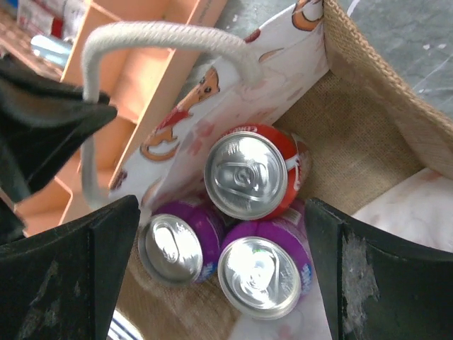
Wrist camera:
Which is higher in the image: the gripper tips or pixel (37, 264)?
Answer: The gripper tips are higher in the image.
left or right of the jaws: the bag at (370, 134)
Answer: The side of the gripper that the bag at (370, 134) is on is the right.
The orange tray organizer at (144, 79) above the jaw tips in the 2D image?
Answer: Yes.
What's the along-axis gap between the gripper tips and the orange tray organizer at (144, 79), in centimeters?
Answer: Looking down the gripper's axis, the fingertips are behind the orange tray organizer at (144, 79) by 17.9 cm.
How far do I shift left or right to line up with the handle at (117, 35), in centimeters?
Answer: Centering the tool tip on the handle at (117, 35) calls for a sideways translation of 4.3 cm left.
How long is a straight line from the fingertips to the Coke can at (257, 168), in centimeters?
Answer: The Coke can at (257, 168) lies roughly 3.2 cm from the fingertips.
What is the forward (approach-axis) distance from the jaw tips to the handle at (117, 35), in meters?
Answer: Measured along the approach axis, the fingertips are short of the handle at (117, 35) by 0.029 m.
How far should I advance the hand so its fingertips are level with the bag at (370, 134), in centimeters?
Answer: In the gripper's forward direction, the gap from the tips to the bag at (370, 134) measures 9.7 cm.
